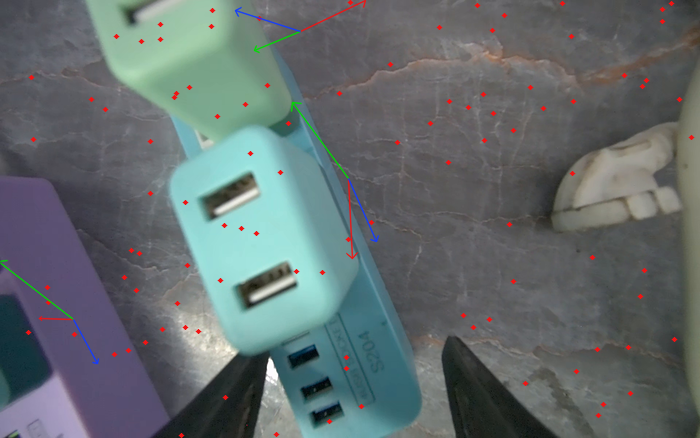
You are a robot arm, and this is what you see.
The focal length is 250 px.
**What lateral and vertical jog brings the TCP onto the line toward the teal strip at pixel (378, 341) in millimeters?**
11 mm right and 5 mm up

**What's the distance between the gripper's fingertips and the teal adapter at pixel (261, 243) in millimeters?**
roughly 66 mm

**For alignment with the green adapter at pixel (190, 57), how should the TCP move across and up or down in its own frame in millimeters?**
29 mm left and 91 mm up

